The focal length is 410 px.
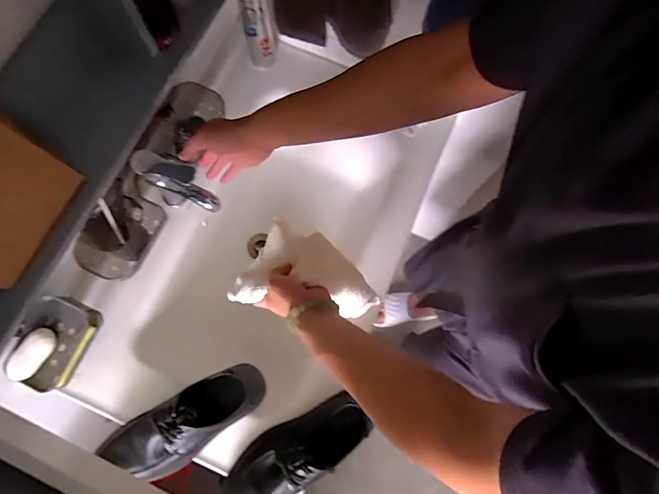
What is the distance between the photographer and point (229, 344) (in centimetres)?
82.4

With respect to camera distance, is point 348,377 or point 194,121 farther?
point 194,121

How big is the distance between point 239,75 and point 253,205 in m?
0.27

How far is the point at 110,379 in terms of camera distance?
2.308 feet

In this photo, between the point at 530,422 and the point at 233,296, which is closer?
the point at 530,422

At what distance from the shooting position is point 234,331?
83.7cm

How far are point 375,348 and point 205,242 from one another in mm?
470

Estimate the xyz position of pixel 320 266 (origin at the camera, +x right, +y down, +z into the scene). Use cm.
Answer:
(-1.4, 2.9, 62.1)

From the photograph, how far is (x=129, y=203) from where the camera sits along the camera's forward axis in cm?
65.0

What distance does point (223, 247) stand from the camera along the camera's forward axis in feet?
2.81

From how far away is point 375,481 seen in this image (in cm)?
158.5

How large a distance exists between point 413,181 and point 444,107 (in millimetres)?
376

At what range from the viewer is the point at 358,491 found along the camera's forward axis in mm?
1561

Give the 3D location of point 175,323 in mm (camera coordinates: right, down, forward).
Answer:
(-295, 147, 782)

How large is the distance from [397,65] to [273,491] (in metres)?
0.62

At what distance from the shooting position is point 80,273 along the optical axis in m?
0.70

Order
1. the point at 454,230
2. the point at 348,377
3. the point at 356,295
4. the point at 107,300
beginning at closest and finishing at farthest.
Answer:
1. the point at 348,377
2. the point at 454,230
3. the point at 356,295
4. the point at 107,300

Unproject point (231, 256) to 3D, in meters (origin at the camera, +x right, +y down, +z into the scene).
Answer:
(-0.208, 0.020, 0.871)

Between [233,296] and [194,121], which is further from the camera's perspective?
[194,121]

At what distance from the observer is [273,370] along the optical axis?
0.83m

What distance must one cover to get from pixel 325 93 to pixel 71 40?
311 mm

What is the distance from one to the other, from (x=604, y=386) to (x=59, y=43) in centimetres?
62.8

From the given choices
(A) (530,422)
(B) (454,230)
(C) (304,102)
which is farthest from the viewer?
(B) (454,230)
